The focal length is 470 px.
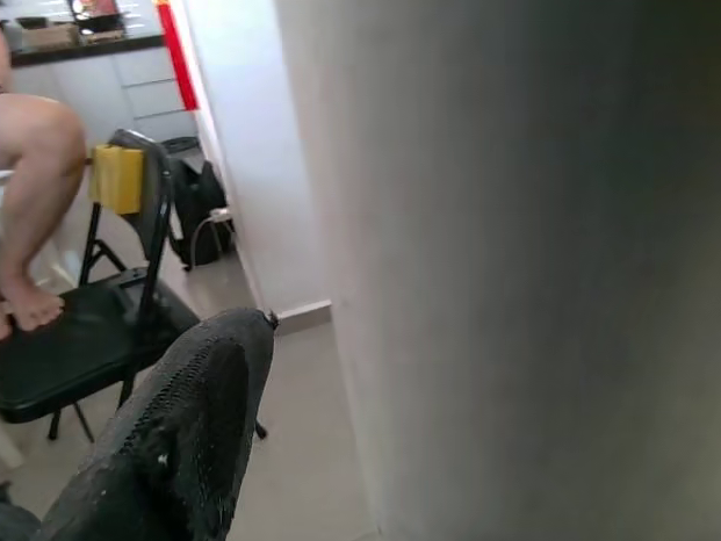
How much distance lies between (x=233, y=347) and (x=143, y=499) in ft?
0.089

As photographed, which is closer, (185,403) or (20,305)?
(185,403)

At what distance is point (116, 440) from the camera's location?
0.210 feet

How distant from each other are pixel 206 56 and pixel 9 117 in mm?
409

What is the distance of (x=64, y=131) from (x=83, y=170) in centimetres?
9.5

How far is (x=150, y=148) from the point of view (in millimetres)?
963

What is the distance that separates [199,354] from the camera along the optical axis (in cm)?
7.7

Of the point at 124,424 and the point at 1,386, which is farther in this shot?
the point at 1,386

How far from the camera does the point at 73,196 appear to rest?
1013 mm

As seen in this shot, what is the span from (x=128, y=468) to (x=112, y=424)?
0.011 metres

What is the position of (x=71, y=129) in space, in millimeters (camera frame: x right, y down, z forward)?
(-592, -289, 947)

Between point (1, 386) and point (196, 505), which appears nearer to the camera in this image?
point (196, 505)

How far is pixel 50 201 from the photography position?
38.37 inches

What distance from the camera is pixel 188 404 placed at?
0.069m

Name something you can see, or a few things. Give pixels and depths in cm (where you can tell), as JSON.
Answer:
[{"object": "leg", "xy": [41, 182], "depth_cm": 94.3}, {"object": "black folding chair", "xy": [79, 339]}]

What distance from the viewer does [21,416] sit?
862 millimetres

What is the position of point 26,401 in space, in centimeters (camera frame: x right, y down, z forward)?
(-62.3, 24.4, 86.7)

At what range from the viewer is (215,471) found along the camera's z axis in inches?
2.76
